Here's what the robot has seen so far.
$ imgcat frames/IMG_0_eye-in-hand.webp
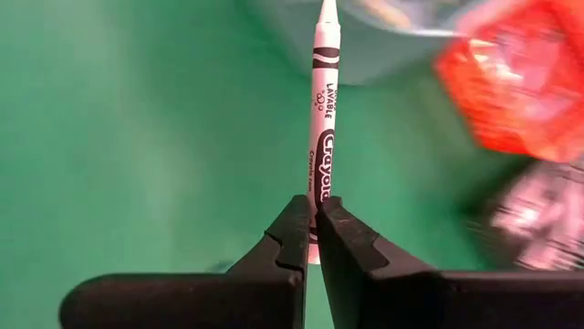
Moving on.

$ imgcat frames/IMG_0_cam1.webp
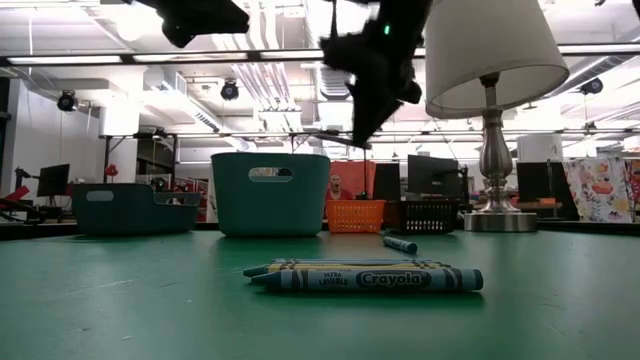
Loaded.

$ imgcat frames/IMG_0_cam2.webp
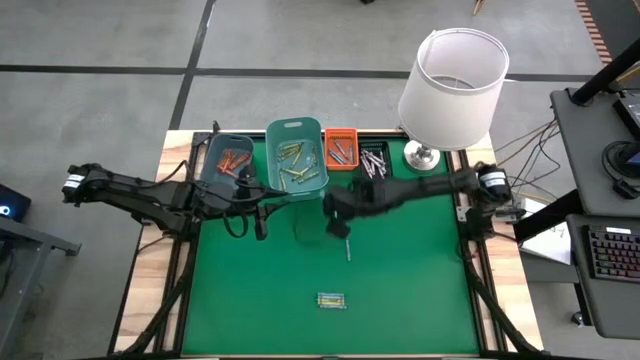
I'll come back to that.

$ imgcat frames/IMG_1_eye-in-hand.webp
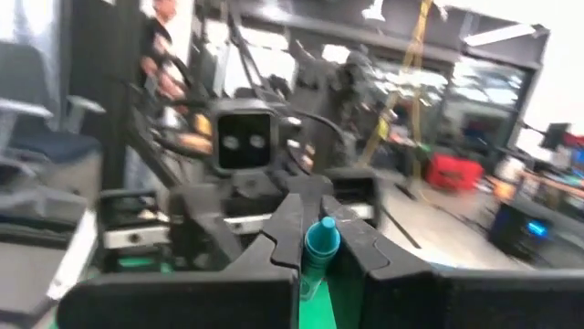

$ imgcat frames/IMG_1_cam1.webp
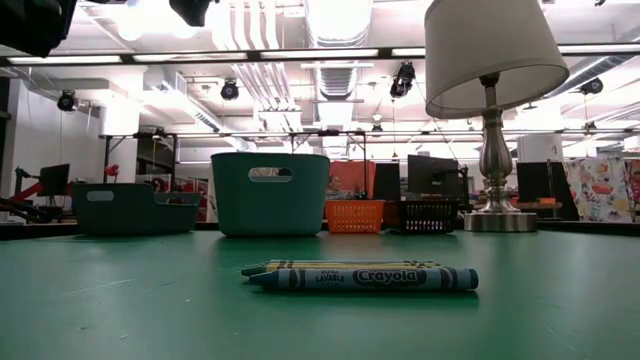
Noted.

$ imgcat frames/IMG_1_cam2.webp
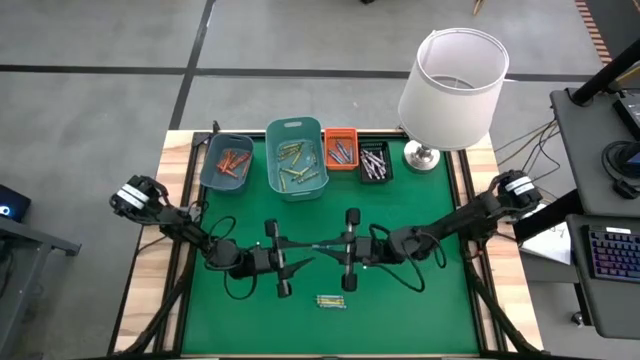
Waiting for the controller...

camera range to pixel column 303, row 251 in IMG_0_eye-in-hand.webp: 6.7 centimeters
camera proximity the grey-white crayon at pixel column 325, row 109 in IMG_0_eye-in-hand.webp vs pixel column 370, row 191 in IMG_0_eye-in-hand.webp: The grey-white crayon at pixel column 325, row 109 in IMG_0_eye-in-hand.webp
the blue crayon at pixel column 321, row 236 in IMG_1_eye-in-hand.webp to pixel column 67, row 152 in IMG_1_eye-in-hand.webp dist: 261.2 centimeters
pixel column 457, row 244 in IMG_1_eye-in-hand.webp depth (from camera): 299.3 centimeters
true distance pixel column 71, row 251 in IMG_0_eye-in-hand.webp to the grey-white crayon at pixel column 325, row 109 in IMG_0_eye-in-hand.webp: 20.7 centimeters
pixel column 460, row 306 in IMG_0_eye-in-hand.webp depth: 3.5 centimeters
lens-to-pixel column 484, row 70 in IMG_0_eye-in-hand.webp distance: 22.5 centimeters
